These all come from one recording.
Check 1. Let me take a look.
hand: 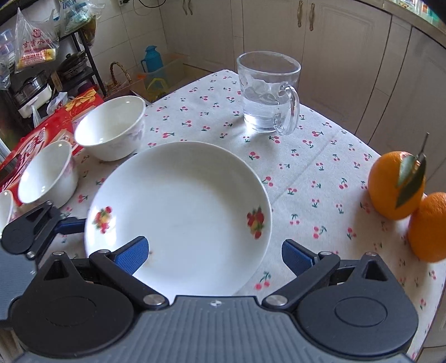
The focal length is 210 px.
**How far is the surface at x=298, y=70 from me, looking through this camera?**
Approx. 20 centimeters

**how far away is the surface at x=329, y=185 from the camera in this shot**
Approx. 23 centimeters

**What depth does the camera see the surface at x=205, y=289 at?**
Approx. 17 centimeters

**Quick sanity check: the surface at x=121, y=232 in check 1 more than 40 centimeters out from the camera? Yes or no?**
No

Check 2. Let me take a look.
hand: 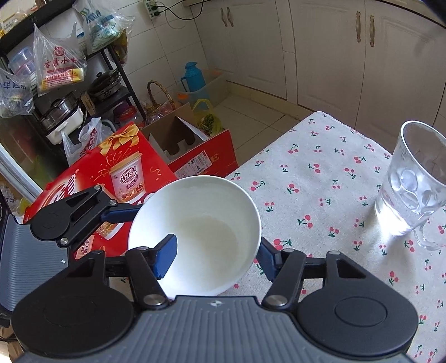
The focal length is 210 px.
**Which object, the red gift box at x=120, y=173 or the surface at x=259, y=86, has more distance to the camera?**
The surface at x=259, y=86

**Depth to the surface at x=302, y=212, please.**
Approx. 20 centimeters

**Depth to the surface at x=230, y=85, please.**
Approx. 143 centimeters

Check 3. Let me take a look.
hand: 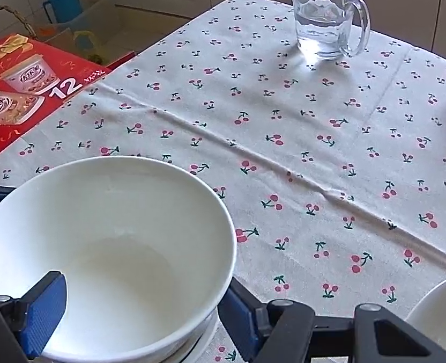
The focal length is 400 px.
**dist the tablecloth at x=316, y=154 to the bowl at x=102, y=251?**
Approx. 22 centimeters

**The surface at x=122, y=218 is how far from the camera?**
Approx. 18 centimeters

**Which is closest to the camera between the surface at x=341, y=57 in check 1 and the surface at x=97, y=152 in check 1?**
The surface at x=97, y=152 in check 1

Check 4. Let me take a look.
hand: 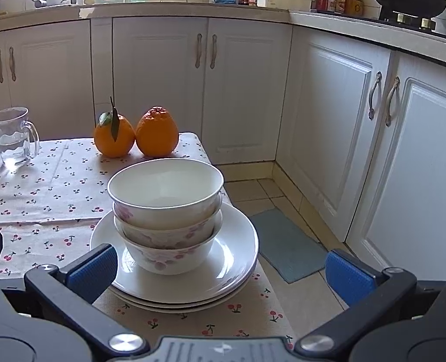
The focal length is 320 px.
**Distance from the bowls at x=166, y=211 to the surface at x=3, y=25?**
Approx. 122 centimeters

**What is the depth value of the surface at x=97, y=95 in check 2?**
Approx. 100 centimeters

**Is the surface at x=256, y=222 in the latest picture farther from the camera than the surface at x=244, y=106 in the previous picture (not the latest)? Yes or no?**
Yes

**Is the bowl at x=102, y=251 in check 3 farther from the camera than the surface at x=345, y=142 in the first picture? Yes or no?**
No

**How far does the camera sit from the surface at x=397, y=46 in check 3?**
Approx. 46 centimeters

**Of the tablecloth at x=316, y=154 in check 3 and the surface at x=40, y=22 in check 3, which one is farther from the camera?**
The surface at x=40, y=22 in check 3

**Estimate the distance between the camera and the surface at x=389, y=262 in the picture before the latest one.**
Approx. 27 centimeters

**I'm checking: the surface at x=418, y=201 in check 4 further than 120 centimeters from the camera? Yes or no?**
No

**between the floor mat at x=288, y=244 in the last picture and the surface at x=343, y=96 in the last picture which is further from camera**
The floor mat at x=288, y=244 in the last picture

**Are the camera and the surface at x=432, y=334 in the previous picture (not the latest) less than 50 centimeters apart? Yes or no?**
Yes

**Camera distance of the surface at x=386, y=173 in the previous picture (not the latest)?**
Approx. 32 centimeters

